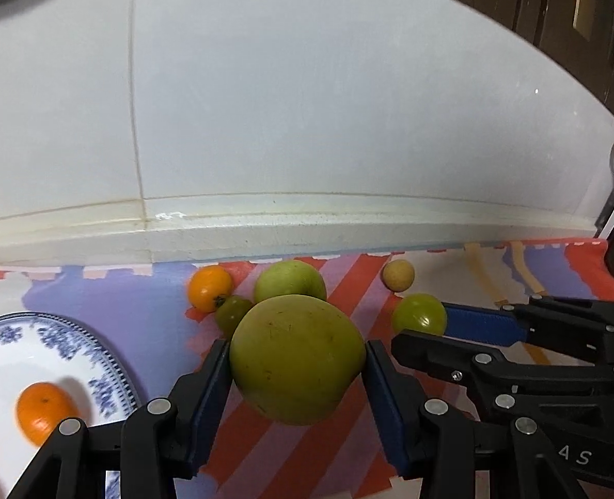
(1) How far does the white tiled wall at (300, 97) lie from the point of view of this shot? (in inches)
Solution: 8.0
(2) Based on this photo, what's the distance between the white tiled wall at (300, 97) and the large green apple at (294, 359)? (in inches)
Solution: 7.0
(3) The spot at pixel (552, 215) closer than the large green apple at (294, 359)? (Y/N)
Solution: N
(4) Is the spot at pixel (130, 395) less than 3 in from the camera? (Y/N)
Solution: N
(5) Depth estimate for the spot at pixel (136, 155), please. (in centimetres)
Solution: 19.6
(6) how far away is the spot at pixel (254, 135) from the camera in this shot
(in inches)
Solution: 8.4
